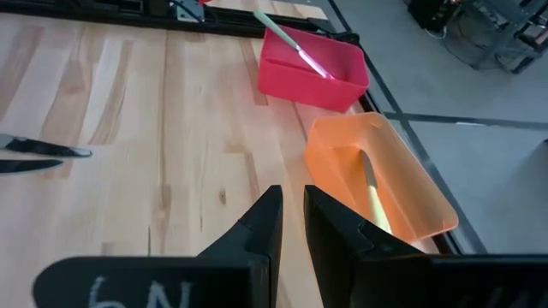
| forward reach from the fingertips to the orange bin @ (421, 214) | 22 cm |
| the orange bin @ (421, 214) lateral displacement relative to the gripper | Right 19 cm |
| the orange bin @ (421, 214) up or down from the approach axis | Down |
